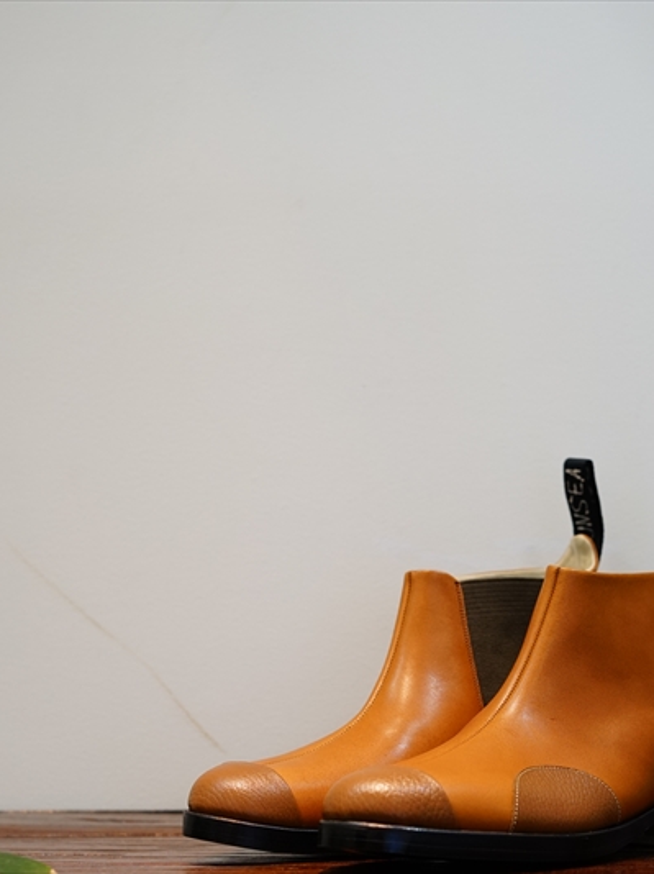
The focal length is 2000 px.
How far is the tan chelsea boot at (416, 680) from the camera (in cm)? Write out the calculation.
Opposite edges: (208, 841), (593, 461)
Actual size ≈ 30.8 cm
Size in pixels = √((593 − 208)² + (841 − 461)²) = 541 px
Distance = focal length × actual size / size in pixels = 2000 × 30.8 / 541 = 113.9 cm
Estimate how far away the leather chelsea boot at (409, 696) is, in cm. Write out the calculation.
Opposite edges: (211, 843), (593, 463)
Actual size ≈ 30.7 cm
Size in pixels = √((593 − 211)² + (843 − 463)²) = 539 px
Distance = focal length × actual size / size in pixels = 2000 × 30.7 / 539 = 113.9 cm
